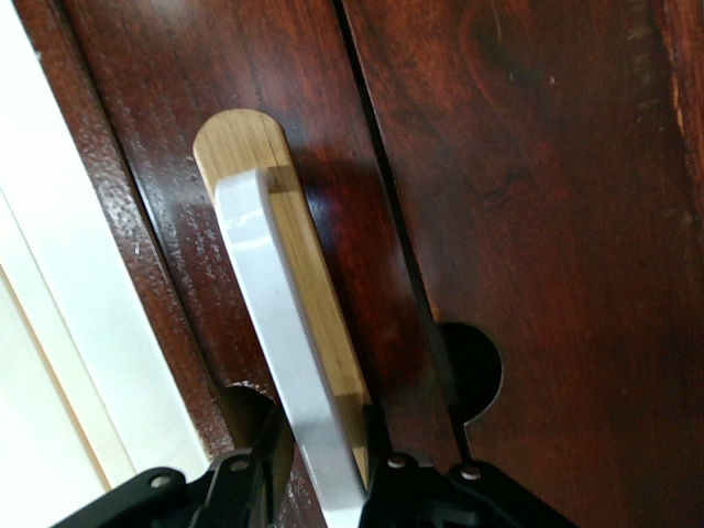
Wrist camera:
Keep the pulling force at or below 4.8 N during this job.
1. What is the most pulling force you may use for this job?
4.8 N
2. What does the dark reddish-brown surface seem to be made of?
It seems to be made of wood.
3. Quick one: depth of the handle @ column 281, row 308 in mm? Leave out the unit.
116
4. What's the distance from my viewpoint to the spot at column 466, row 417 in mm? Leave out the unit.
162
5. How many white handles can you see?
There is one white handle.
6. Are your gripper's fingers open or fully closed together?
They are open, with a gap between them.
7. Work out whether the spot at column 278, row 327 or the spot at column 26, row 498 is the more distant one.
spot at column 26, row 498
